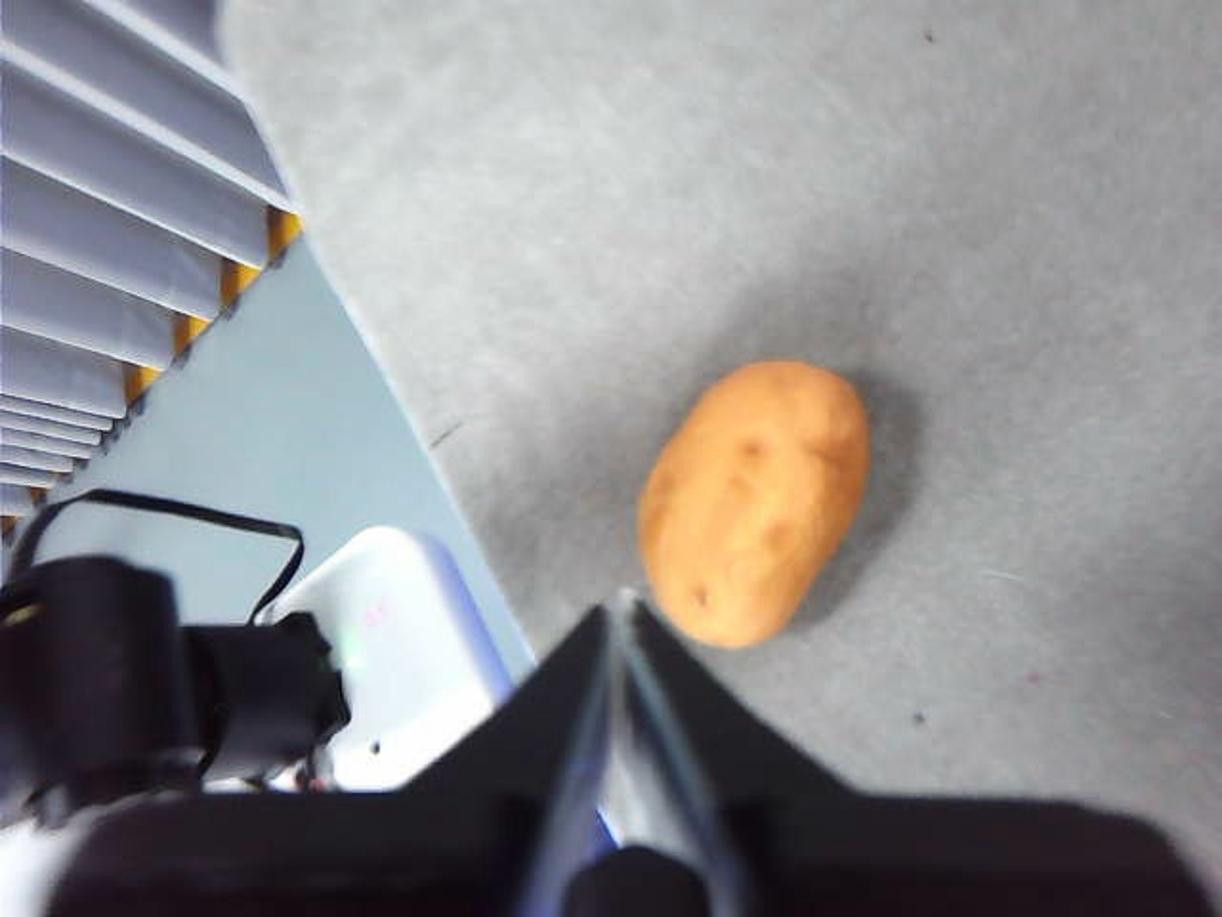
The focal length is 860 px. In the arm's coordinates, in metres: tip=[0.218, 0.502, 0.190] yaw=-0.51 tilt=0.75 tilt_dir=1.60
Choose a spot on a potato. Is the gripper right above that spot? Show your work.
Potato: at (757, 486)
Going straight down, the gripper lands at: (837, 656)
Gap right in the picture ~ -0.009 m
Gap up in the picture ~ 0.044 m
Picture right, in the arm's axes = (cos(yaw), sin(yaw)) = (cos(-0.51), sin(-0.51)) = (0.873, -0.488)
Picture up, in the arm's axes = (-sin(yaw), cos(yaw)) = (0.488, 0.873)
Move = gap right * picture right + gap up * picture up = -0.009 * (0.873, -0.488) + 0.044 * (0.488, 0.873) = (0.014, 0.043) m
Goal = tip + move = (0.218, 0.502) + (0.014, 0.043) = (0.232, 0.545) m
Distance to move = sqrt(0.014**2 + 0.043**2) = 0.045 m
Lined up (within 0.02 m)? 0.045 >= 0.02, so no
